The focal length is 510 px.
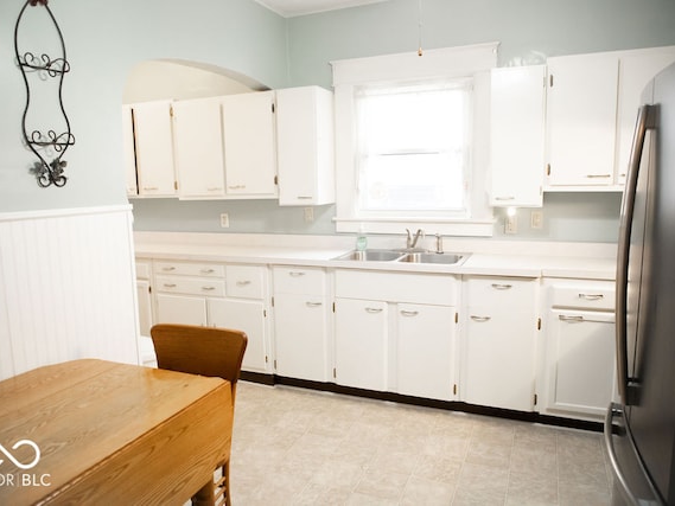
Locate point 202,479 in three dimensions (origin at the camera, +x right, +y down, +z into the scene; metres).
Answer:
(-0.42, 0.71, 1.58)

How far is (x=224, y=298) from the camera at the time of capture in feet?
12.2

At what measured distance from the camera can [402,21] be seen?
3.67 m

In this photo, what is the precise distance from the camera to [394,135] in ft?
12.6

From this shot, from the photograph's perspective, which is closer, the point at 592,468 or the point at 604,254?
the point at 592,468

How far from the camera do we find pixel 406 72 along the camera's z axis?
3664 mm

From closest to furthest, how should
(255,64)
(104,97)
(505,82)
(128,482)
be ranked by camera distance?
(128,482)
(104,97)
(505,82)
(255,64)

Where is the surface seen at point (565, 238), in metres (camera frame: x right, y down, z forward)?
(1.49, -0.09, 3.39)

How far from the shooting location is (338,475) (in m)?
2.56

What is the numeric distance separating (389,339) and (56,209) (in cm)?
207

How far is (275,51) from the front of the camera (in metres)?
3.92

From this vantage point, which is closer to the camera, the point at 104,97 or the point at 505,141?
the point at 104,97

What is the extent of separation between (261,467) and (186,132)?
8.39 ft

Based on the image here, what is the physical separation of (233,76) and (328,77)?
0.76 m

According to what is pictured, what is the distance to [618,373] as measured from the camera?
1.26 m

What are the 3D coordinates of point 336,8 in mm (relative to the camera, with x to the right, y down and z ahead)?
(-11, -1833, 3834)

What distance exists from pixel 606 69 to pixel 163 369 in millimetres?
2819

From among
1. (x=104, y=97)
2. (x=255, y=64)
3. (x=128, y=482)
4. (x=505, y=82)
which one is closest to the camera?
(x=128, y=482)

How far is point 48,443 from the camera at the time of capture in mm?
1334

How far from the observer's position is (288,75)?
13.4 ft

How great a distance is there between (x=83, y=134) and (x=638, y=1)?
3226 mm

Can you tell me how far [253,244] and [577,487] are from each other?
2.85 meters

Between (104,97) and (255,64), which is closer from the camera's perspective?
(104,97)
